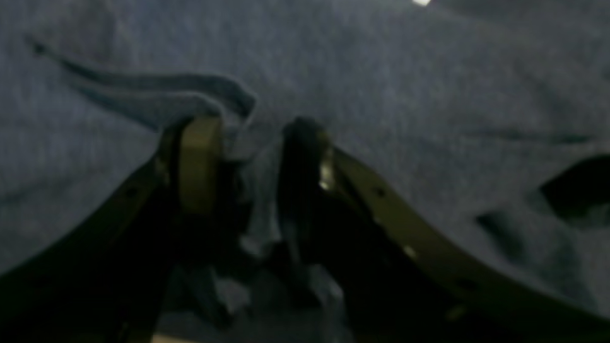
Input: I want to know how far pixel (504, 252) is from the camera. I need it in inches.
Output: About 5.7 in from the camera.
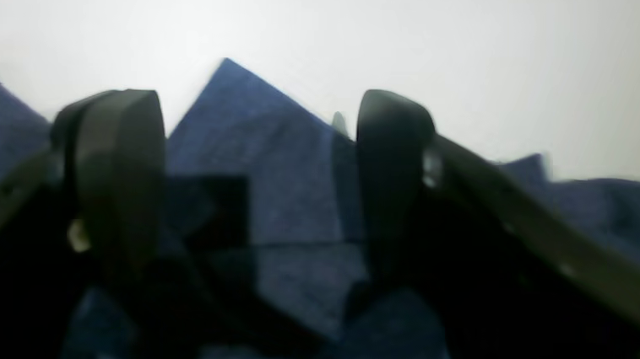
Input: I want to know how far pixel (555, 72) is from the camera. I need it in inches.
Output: About 5.8 in from the camera.
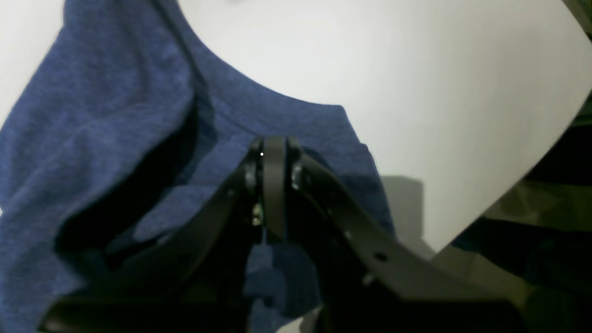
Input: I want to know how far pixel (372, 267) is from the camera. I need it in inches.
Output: About 2.2 in from the camera.
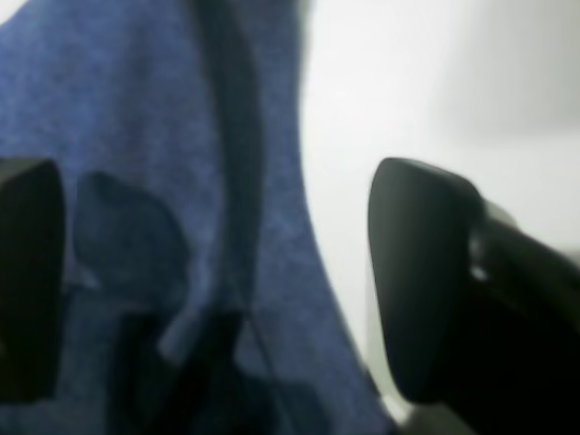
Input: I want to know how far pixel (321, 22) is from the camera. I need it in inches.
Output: About 4.1 in from the camera.
